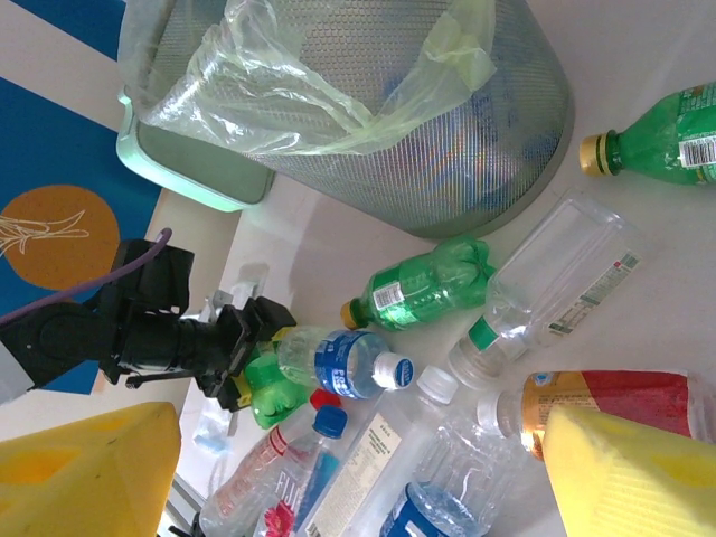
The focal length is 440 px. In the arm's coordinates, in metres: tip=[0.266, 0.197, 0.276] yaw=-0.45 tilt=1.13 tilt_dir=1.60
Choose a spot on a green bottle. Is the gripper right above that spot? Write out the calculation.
Green bottle: pixel (443, 280)
Where the gripper would land: (662, 467)
Offset right in the picture ≈ -0.109 m
Offset up in the picture ≈ 0.143 m
Picture right, in the arm's axes = (cos(yaw), sin(yaw)) = (cos(-0.45), sin(-0.45)) = (0.900, -0.435)
Picture up, in the arm's axes = (-sin(yaw), cos(yaw)) = (0.435, 0.900)
Move = offset right · picture right + offset up · picture up = -0.109 · (0.900, -0.435) + 0.143 · (0.435, 0.900) = (-0.036, 0.176) m
Goal = tip + move = (0.266, 0.197) + (-0.036, 0.176) = (0.230, 0.373) m
Distance to move = √((-0.036)² + 0.176²) = 0.180 m
Lined up (within 0.02 m)? 0.180 ≥ 0.02, so no
